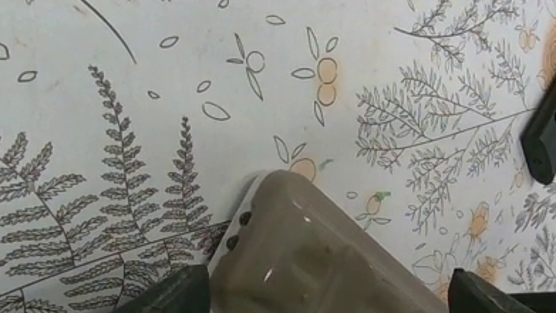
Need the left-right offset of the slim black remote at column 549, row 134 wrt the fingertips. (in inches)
Best guess: 4.7 inches right.
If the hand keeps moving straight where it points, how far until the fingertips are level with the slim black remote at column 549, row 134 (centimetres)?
15.0 centimetres along the approach axis.
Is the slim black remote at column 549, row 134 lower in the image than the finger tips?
No.
